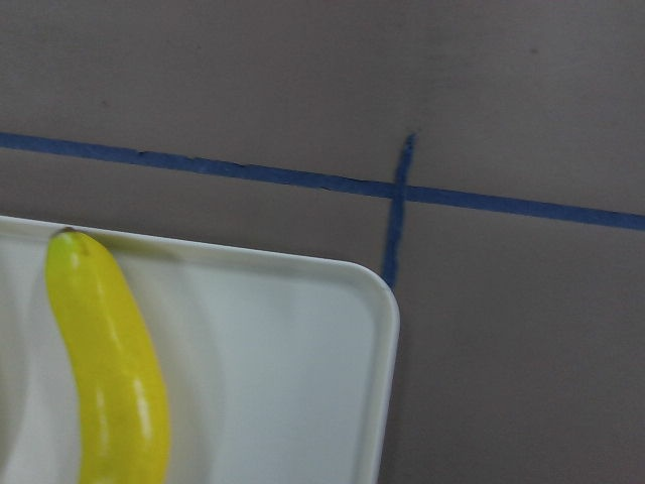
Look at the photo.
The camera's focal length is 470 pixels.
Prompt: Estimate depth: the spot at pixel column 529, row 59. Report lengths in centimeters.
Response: It's roughly 31.4 cm from the lens.

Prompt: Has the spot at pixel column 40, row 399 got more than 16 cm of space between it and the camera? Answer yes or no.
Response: yes

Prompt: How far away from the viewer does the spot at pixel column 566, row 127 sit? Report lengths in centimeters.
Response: It's about 30.5 cm away.

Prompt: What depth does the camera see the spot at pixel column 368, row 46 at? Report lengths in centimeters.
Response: 31.3 cm or so.

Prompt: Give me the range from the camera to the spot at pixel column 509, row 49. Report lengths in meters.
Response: It's roughly 0.315 m from the lens.

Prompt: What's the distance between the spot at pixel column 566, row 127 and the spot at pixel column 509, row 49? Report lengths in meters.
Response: Around 0.065 m, point to point.

